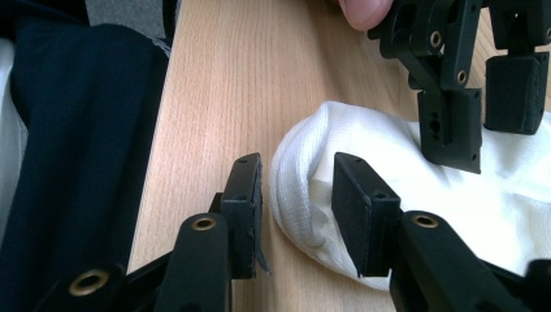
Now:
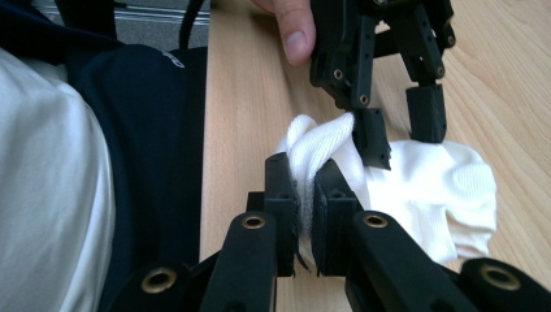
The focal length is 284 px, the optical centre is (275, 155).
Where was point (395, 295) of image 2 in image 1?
on the gripper
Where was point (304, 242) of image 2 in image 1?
moved
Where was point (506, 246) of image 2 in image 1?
out of view
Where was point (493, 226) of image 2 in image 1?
out of view
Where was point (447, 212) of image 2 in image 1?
out of view
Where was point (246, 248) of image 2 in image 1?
on the gripper
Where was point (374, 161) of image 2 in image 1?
moved
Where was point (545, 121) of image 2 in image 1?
out of view
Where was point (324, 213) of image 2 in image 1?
on the gripper
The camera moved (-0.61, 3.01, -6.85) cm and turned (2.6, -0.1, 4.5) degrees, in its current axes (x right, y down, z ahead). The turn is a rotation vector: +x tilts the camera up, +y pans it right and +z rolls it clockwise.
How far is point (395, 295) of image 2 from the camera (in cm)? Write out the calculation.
Same point in image 1: it moves with the camera, so can't triangulate
Estimated depth ≈ 5.0 cm
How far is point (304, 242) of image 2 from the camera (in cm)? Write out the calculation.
Same point in image 1: it moved, so can't triangulate
Estimated depth ≈ 9.2 cm
